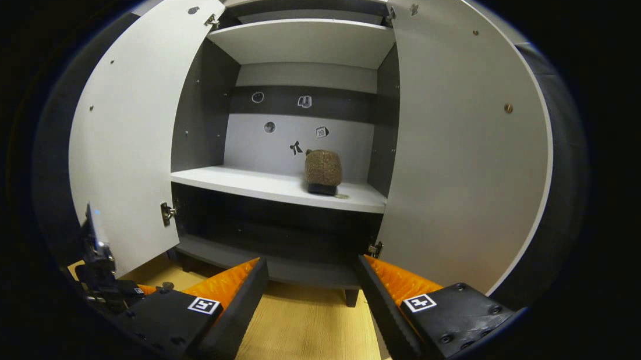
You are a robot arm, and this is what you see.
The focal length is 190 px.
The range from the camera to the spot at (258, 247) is 42 cm.
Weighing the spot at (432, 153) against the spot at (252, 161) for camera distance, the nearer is the spot at (432, 153).
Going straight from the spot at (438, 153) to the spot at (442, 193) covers 5 cm.
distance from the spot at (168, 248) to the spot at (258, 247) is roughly 24 cm
